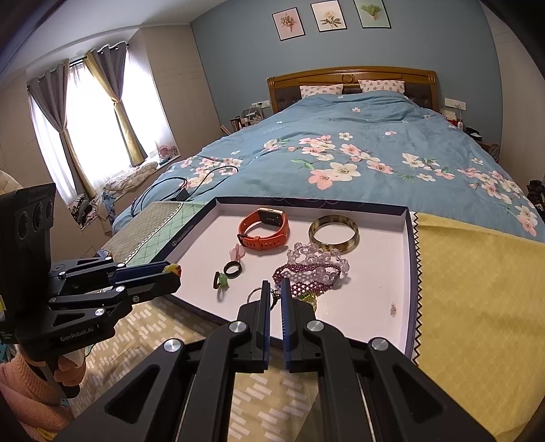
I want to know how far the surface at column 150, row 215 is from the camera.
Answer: Approximately 0.445 m
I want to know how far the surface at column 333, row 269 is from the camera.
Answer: Approximately 0.198 m
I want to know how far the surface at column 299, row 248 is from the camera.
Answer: Approximately 0.244 m
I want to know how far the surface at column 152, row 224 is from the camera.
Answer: Approximately 0.406 m
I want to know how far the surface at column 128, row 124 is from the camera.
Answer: Approximately 1.778 m
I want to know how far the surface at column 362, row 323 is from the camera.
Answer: Approximately 0.161 m
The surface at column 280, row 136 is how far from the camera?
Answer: Approximately 0.876 m
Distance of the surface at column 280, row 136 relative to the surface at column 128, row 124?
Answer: Approximately 2.161 m
